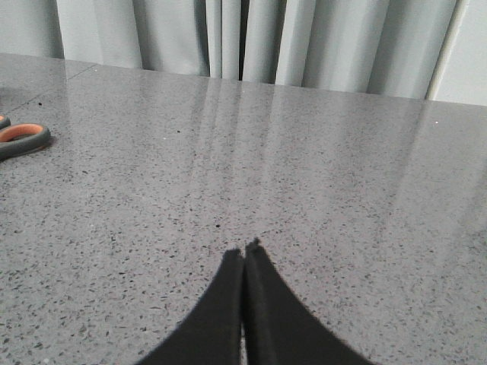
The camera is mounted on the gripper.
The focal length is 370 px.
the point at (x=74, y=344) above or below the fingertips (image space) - Below.
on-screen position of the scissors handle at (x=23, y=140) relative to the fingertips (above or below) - Above.
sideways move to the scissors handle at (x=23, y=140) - 19.0 centimeters to the left.
